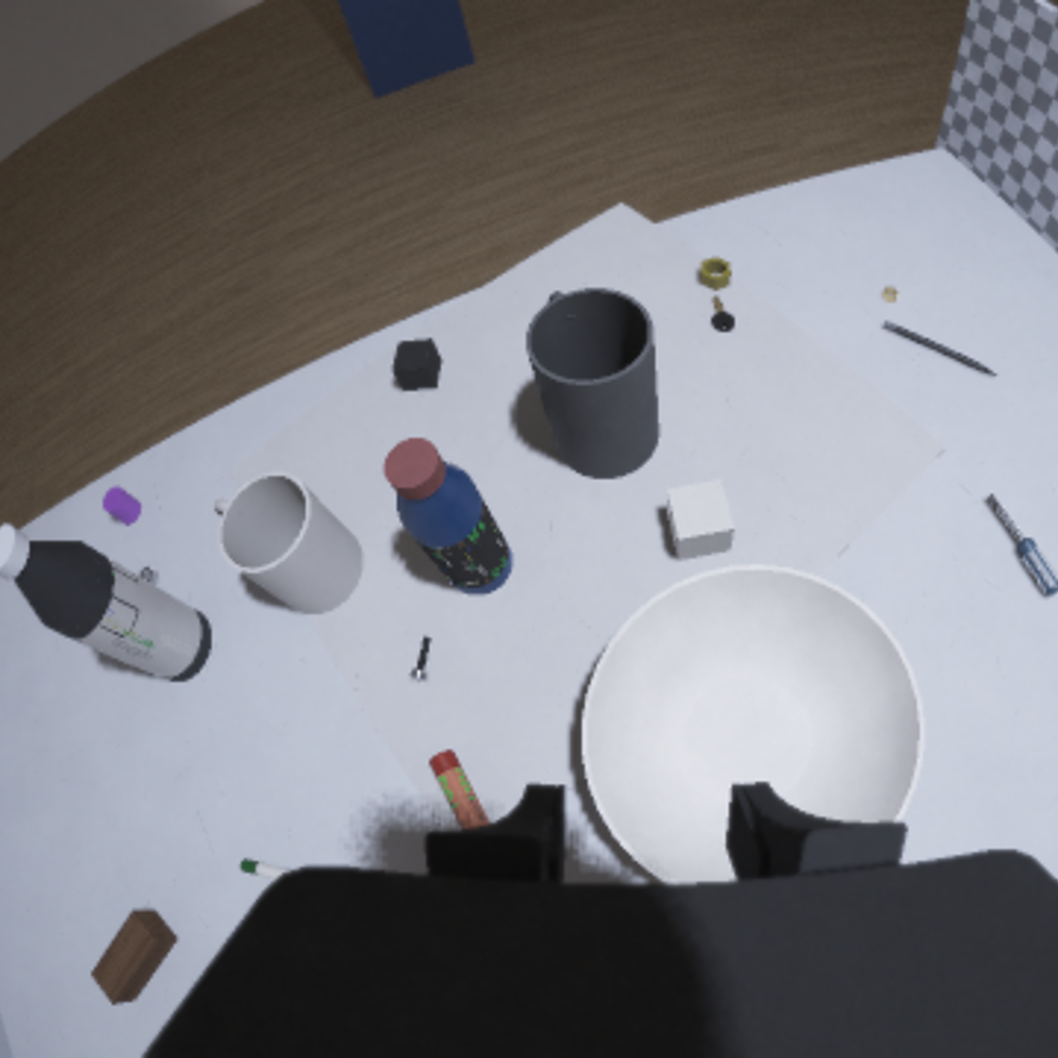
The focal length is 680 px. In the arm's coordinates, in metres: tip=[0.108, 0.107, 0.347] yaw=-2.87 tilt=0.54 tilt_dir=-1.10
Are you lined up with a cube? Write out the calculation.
Cube: at (700, 518)
Going straight down, the gripper lands at: (662, 820)
Offset right in the picture ~ 0.027 m
Offset up in the picture ~ 0.180 m
Picture right, in the arm's axes = (cos(yaw), sin(yaw)) = (cos(-2.87), sin(-2.87)) = (-0.963, -0.268)
Picture up, in the arm's axes = (-sin(yaw), cos(yaw)) = (0.268, -0.963)
Move = offset right * picture right + offset up * picture up = 0.027 * (-0.963, -0.268) + 0.180 * (0.268, -0.963) = (0.022, -0.181) m
Target = tip + move = (0.108, 0.107) + (0.022, -0.181) = (0.130, -0.074) m
Distance to move = sqrt(0.022**2 + (-0.181)**2) = 0.182 m
Lined up (within 0.02 m)? 0.182 >= 0.02, so no
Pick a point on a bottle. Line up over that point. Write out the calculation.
Bottle: at (448, 518)
Going straight down, the gripper lands at: (662, 820)
Offset right in the picture ~ -0.110 m
Offset up in the picture ~ 0.153 m
Picture right, in the arm's axes = (cos(yaw), sin(yaw)) = (cos(-2.87), sin(-2.87)) = (-0.963, -0.268)
Picture up, in the arm's axes = (-sin(yaw), cos(yaw)) = (0.268, -0.963)
Move = offset right * picture right + offset up * picture up = -0.110 * (-0.963, -0.268) + 0.153 * (0.268, -0.963) = (0.147, -0.118) m
Target = tip + move = (0.108, 0.107) + (0.147, -0.118) = (0.255, -0.011) m
Distance to move = sqrt(0.147**2 + (-0.118)**2) = 0.189 m
Lined up already (within 0.02 m)? 0.189 >= 0.02, so no
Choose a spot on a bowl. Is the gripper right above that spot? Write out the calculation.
Bowl: at (747, 715)
Going straight down, the gripper lands at: (662, 820)
Offset right in the picture ~ 0.053 m
Offset up in the picture ~ 0.062 m
Picture right, in the arm's axes = (cos(yaw), sin(yaw)) = (cos(-2.87), sin(-2.87)) = (-0.963, -0.268)
Picture up, in the arm's axes = (-sin(yaw), cos(yaw)) = (0.268, -0.963)
Move = offset right * picture right + offset up * picture up = 0.053 * (-0.963, -0.268) + 0.062 * (0.268, -0.963) = (-0.034, -0.074) m
Target = tip + move = (0.108, 0.107) + (-0.034, -0.074) = (0.074, 0.033) m
Distance to move = sqrt((-0.034)**2 + (-0.074)**2) = 0.081 m
Lined up (within 0.02 m)? 0.081 >= 0.02, so no
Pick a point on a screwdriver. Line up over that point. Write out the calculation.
Screwdriver: at (1033, 553)
Going straight down, the gripper lands at: (662, 820)
Offset right in the picture ~ 0.264 m
Offset up in the picture ~ 0.156 m
Picture right, in the arm's axes = (cos(yaw), sin(yaw)) = (cos(-2.87), sin(-2.87)) = (-0.963, -0.268)
Picture up, in the arm's axes = (-sin(yaw), cos(yaw)) = (0.268, -0.963)
Move = offset right * picture right + offset up * picture up = 0.264 * (-0.963, -0.268) + 0.156 * (0.268, -0.963) = (-0.212, -0.221) m
Target = tip + move = (0.108, 0.107) + (-0.212, -0.221) = (-0.104, -0.114) m
Distance to move = sqrt((-0.212)**2 + (-0.221)**2) = 0.306 m
Lined up already (within 0.02 m)? 0.306 >= 0.02, so no
